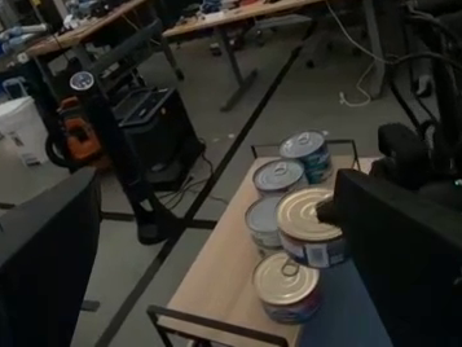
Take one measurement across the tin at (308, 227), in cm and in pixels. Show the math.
Real size ≈ 8.7 cm
Opposite edges: (299, 190), (319, 266)
Apparent size = √((319 − 299)² + (266 − 190)²) = 79 px
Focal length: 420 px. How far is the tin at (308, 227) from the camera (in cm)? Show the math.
Depth = focal length × real size / apparent size = 420 × 8.7 / 79 = 46.3 cm
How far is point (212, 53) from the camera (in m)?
5.01
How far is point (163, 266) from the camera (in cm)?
216.2
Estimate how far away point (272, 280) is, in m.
0.53
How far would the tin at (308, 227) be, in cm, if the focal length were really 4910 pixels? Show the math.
Depth = focal length × real size / apparent size = 4910 × 8.7 / 79 = 540.7 cm
